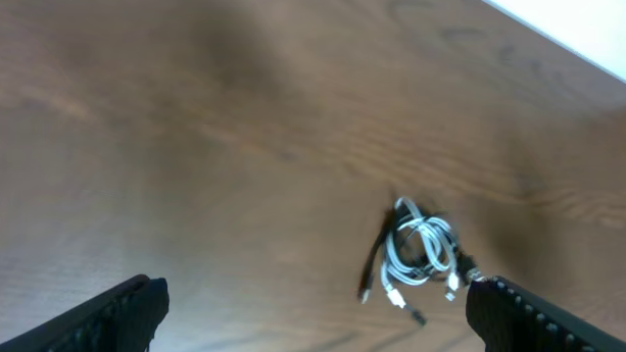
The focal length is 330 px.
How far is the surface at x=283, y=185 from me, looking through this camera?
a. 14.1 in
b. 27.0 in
a
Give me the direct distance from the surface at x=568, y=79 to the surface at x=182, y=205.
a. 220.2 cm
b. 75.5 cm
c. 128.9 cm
b
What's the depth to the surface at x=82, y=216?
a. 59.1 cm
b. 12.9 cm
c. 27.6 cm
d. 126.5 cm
c
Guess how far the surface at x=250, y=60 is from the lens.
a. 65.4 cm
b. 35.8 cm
b
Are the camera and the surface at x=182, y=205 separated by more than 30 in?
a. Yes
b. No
b
